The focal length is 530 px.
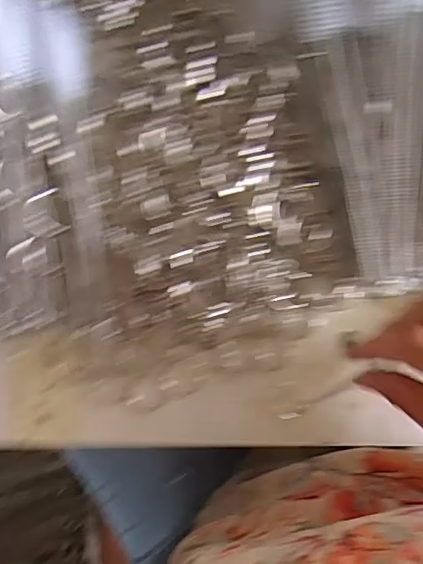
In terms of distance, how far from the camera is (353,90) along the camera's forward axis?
318 millimetres

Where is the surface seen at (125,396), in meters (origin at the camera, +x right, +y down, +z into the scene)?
(-0.057, 0.078, 0.352)

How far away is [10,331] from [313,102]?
0.23 metres

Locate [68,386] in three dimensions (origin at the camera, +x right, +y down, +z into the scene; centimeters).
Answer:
(-9.5, 7.1, 35.6)

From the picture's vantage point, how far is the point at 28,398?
1.177ft

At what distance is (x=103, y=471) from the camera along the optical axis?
1.424 ft

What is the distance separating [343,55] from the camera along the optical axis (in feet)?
1.04

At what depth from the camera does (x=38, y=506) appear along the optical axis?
0.84m

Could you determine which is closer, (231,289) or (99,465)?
(231,289)

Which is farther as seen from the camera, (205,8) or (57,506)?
(57,506)

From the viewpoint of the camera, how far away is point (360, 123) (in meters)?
0.32

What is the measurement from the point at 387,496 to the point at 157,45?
29.7cm

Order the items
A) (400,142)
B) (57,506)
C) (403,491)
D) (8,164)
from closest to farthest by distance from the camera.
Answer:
(403,491) → (400,142) → (8,164) → (57,506)

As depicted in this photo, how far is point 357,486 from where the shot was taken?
0.29 meters

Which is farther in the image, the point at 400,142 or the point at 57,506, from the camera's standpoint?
the point at 57,506

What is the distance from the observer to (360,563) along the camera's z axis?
0.20m

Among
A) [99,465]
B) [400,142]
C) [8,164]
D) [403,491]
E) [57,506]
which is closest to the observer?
[403,491]

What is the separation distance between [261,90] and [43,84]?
0.13 meters

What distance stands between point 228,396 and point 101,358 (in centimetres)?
8.7

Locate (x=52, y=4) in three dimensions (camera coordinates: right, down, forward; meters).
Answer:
(-0.091, -0.158, 0.351)

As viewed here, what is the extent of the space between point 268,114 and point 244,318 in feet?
0.40

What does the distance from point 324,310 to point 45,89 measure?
0.22 m

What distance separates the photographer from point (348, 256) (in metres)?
0.32
